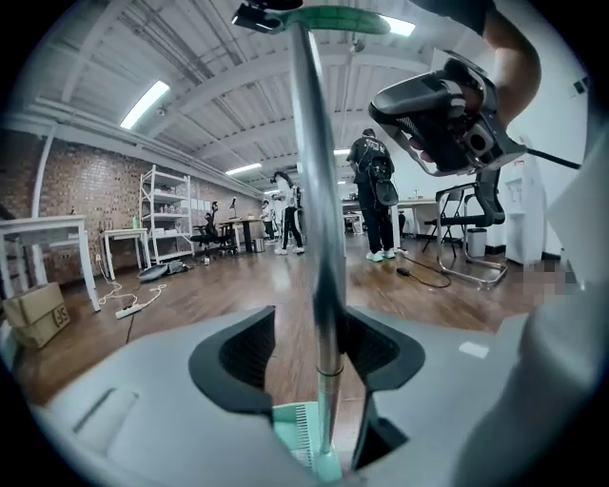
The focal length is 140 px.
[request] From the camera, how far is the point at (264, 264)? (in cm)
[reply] 185.1 centimeters
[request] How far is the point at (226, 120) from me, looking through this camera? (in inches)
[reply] 92.3 inches
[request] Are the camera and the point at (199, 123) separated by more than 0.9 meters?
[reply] yep
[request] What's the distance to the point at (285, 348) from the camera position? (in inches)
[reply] 18.8 inches
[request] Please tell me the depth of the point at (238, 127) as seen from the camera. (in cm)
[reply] 269.2 centimeters
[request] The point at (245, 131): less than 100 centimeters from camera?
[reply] nope
